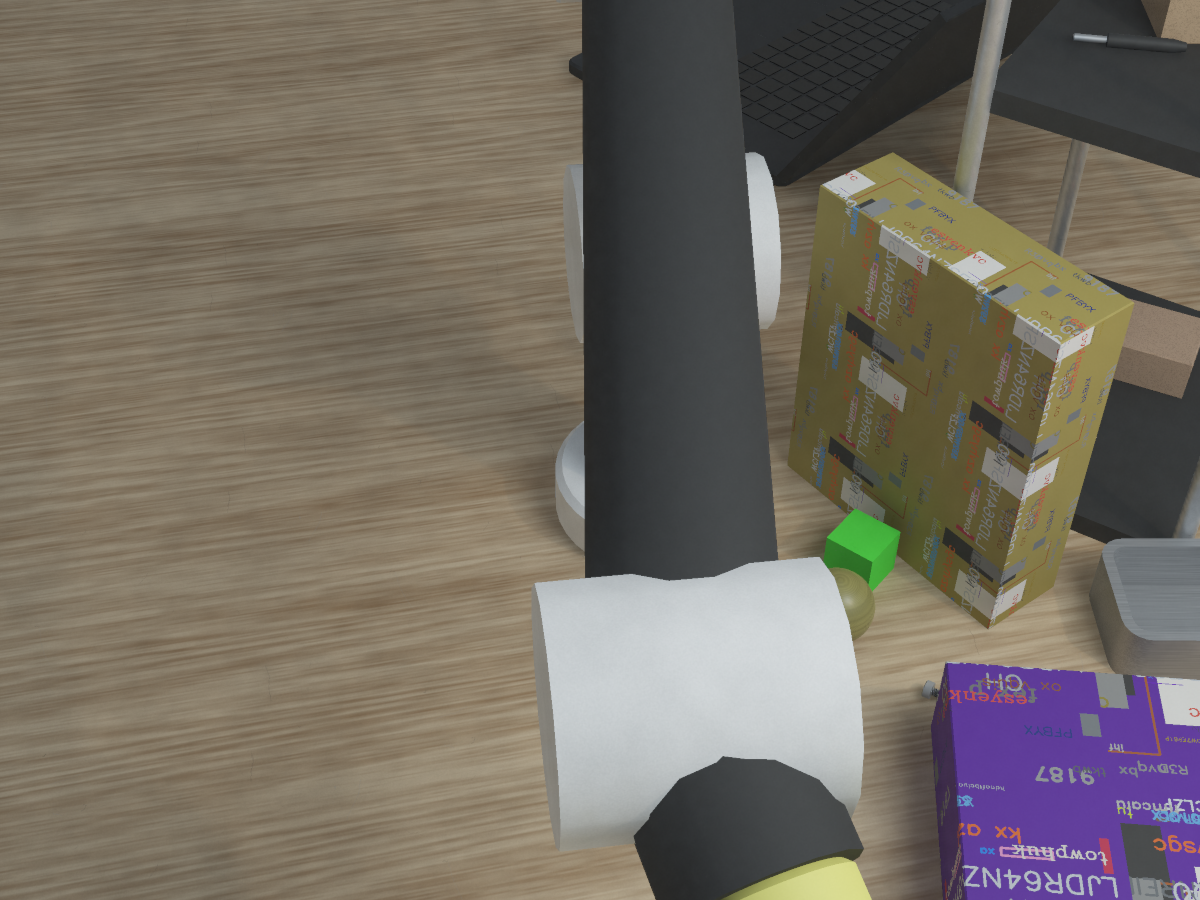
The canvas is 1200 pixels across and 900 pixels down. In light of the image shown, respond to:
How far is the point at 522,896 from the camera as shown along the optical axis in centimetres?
81.7

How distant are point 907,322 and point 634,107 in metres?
0.25

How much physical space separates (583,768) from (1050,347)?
0.38 meters

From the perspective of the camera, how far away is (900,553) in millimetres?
983

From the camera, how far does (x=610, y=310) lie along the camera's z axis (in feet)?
2.16

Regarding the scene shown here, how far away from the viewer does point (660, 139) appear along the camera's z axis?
27.38 inches

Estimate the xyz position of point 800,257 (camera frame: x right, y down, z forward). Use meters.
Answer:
(0.145, -0.139, 1.204)

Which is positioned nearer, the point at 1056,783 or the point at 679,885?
the point at 679,885

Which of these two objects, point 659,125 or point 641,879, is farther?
point 641,879

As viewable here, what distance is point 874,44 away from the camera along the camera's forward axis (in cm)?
140.4

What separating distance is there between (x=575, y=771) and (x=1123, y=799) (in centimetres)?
36.9

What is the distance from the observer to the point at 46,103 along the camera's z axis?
1.35 meters

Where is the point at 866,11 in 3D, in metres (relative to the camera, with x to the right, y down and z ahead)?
(0.231, -0.380, 1.446)

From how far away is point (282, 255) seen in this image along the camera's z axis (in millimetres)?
1200

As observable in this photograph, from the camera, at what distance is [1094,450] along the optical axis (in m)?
1.04

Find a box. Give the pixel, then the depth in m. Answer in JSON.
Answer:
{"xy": [951, 382], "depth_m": 0.880}

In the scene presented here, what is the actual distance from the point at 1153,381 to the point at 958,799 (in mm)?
396

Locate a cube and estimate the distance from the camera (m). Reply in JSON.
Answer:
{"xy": [863, 547], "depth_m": 0.950}

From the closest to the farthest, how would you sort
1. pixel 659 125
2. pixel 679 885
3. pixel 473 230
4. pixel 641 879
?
pixel 679 885
pixel 659 125
pixel 641 879
pixel 473 230
